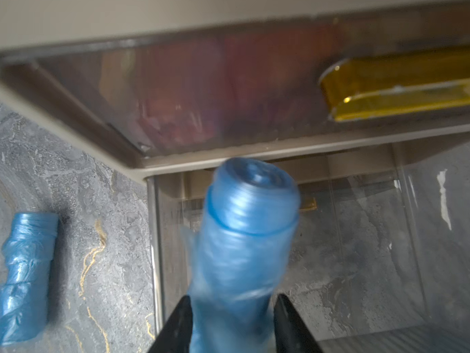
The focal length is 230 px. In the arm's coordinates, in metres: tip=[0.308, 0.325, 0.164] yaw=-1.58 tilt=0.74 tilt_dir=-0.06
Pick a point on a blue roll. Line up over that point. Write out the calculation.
Blue roll: pixel (27, 248)
Spot straight below the gripper: (237, 309)
Gap right in the picture ≈ -0.192 m
Gap up in the picture ≈ 0.019 m
Picture right, in the arm's axes = (cos(yaw), sin(yaw)) = (cos(-1.58), sin(-1.58)) = (-0.009, -1.000)
Picture up, in the arm's axes = (-sin(yaw), cos(yaw)) = (1.000, -0.009)
Move = gap right × picture right + gap up × picture up = -0.192 × (-0.009, -1.000) + 0.019 × (1.000, -0.009) = (0.021, 0.192) m
Goal = tip + move = (0.308, 0.325) + (0.021, 0.192) = (0.329, 0.517) m
Length of the move = √(0.021² + 0.192²) = 0.193 m
Lined up to begin with (within 0.02 m)? 0.193 ≥ 0.02, so no
